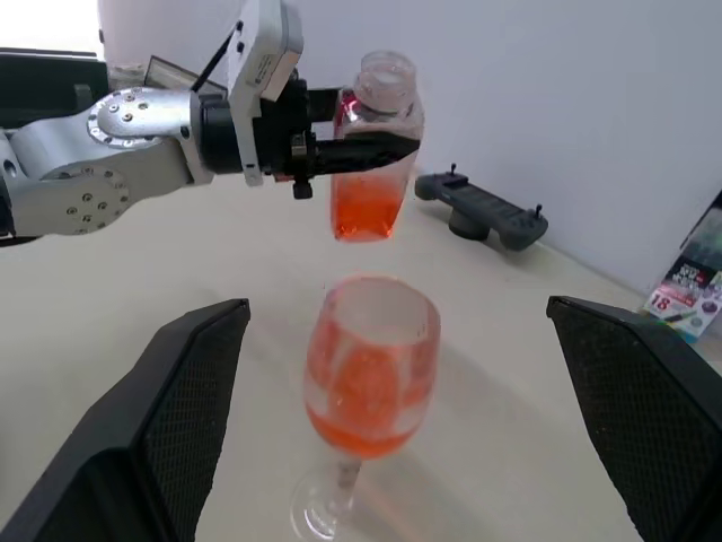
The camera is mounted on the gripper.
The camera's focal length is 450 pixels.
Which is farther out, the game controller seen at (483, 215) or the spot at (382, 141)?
the game controller seen at (483, 215)
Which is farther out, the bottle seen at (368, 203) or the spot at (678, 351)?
the bottle seen at (368, 203)
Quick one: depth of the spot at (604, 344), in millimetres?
83 millimetres
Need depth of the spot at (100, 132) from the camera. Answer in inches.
10.0 inches
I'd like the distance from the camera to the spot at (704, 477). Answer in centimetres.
6.0 centimetres
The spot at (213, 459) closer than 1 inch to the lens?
no
